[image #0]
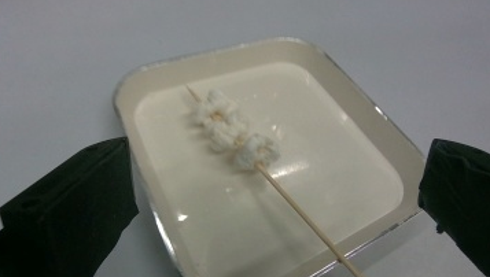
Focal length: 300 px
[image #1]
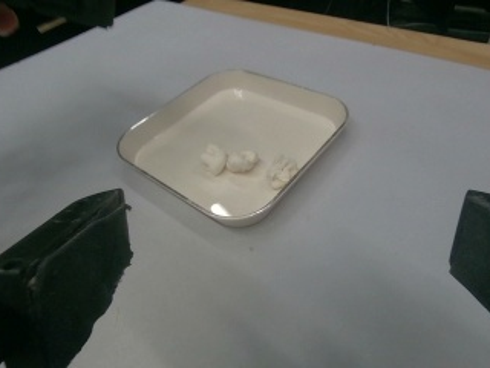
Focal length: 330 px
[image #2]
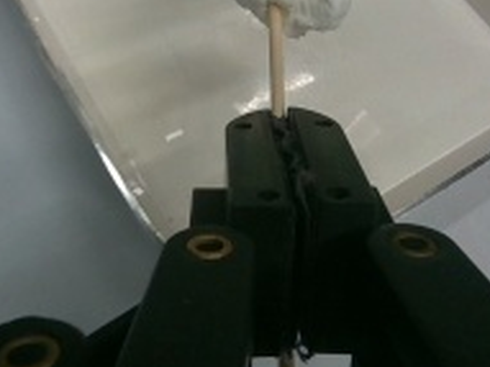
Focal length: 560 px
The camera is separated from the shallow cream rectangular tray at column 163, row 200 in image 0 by 0.151 m.
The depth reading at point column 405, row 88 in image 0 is 0.240 m.
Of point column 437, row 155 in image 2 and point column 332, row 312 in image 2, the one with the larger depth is point column 437, row 155 in image 2.
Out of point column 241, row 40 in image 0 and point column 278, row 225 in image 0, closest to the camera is point column 278, row 225 in image 0.
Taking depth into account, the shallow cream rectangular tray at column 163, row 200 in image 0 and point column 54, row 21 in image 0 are 0.181 m apart.
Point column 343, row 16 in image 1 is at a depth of 1.482 m.
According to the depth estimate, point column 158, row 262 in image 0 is 0.138 m from the camera.
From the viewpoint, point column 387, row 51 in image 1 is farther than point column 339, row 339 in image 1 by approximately 0.190 m.
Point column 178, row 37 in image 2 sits 0.167 m from the camera.
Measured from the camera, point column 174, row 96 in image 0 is 0.197 m away.
